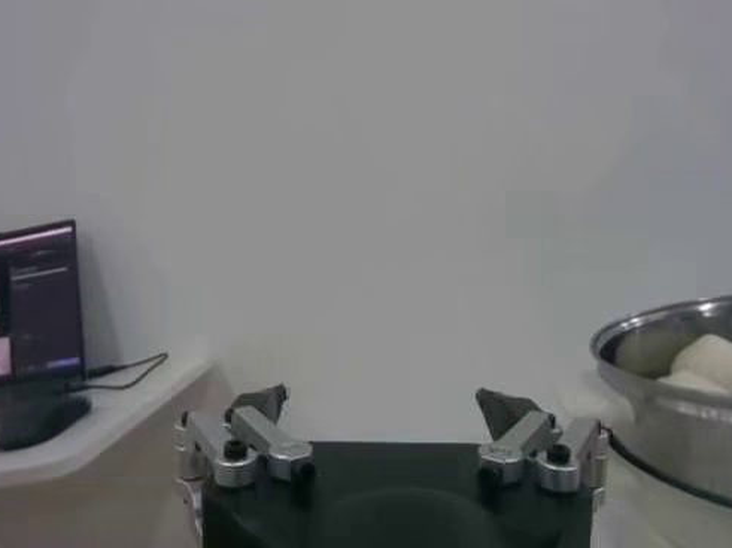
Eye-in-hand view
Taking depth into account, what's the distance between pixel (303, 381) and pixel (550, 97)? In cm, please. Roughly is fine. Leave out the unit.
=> 56
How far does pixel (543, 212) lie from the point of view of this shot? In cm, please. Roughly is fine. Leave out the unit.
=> 72
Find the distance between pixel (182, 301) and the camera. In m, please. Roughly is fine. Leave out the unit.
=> 0.79
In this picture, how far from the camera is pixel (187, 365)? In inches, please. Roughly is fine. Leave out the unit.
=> 29
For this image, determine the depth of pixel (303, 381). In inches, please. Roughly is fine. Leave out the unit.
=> 31
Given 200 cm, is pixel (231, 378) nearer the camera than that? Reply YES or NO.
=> YES
